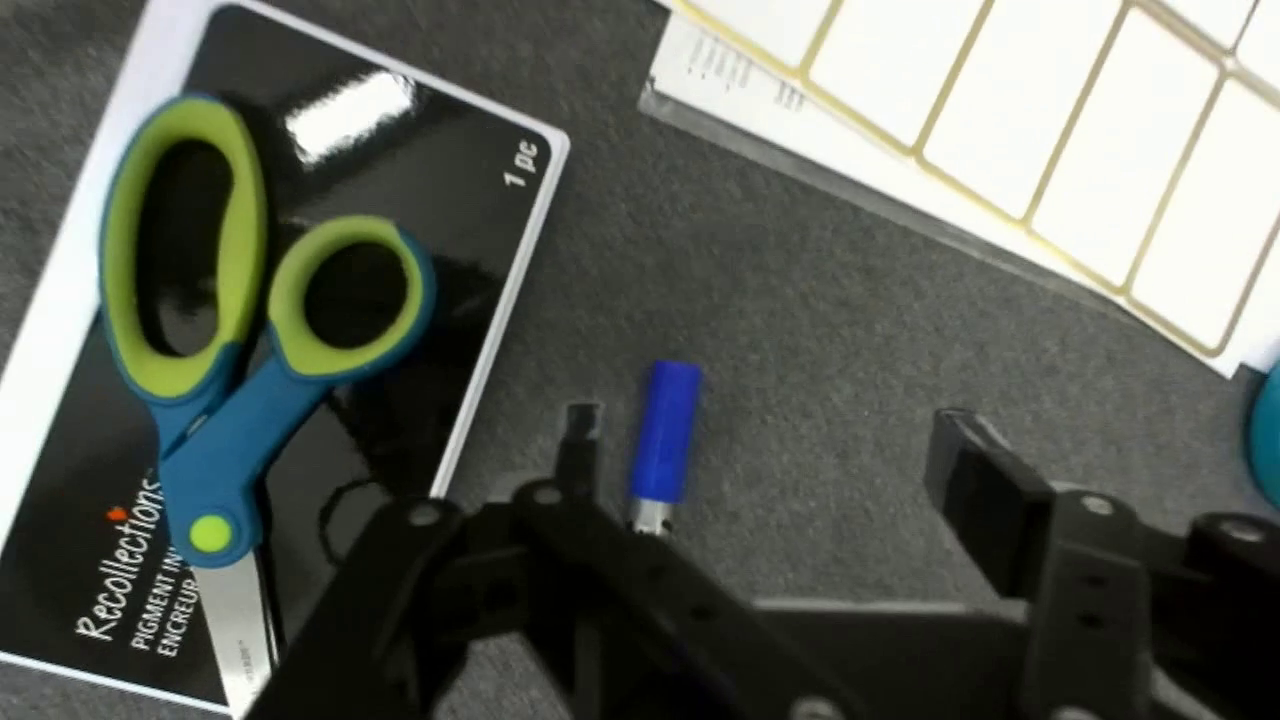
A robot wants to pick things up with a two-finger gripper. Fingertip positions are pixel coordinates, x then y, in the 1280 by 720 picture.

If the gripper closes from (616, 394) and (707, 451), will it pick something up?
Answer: Yes

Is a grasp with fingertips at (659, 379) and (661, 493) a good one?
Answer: No

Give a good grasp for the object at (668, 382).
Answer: [[604, 427], [714, 444]]

